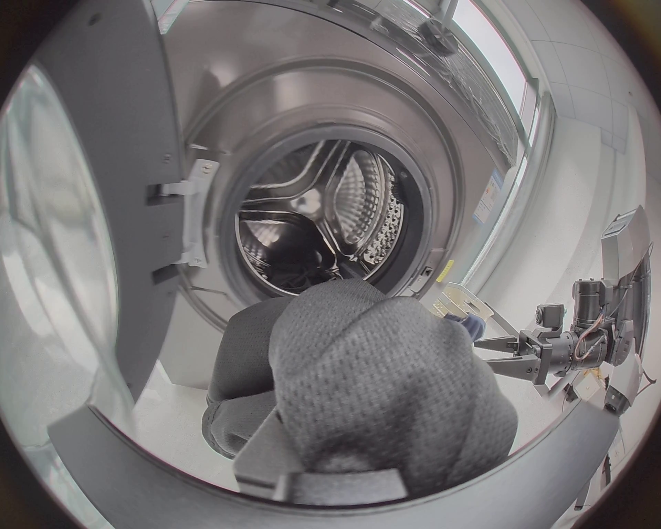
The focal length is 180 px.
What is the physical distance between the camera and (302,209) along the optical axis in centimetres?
47.7

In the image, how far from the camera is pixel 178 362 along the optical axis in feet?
0.877

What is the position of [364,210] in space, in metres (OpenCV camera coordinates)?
(0.107, -0.169, 0.546)

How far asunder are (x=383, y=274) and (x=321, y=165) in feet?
1.033

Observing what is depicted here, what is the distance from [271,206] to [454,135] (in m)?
0.427

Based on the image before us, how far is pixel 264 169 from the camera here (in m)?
0.165

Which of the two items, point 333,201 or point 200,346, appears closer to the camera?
point 200,346

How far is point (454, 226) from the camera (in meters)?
0.282

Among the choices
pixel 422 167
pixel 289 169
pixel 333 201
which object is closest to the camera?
pixel 422 167

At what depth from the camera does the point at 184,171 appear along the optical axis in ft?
0.463

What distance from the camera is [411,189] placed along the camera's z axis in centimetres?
24.1

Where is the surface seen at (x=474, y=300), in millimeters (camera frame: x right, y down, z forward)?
(763, 192, 774)

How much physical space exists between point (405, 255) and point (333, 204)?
0.269m

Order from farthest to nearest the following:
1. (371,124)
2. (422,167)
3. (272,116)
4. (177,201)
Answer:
1. (422,167)
2. (371,124)
3. (272,116)
4. (177,201)

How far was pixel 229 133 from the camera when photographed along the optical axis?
0.455 feet

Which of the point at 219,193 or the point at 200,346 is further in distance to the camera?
the point at 200,346

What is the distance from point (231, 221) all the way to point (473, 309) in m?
1.086

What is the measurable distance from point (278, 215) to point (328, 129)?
34.6 centimetres

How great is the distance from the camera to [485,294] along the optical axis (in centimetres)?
161.6

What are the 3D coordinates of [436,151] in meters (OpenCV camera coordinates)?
(0.151, -0.159, 0.204)

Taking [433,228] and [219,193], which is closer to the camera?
[219,193]

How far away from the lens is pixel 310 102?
14.4cm

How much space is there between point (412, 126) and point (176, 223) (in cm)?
28.5
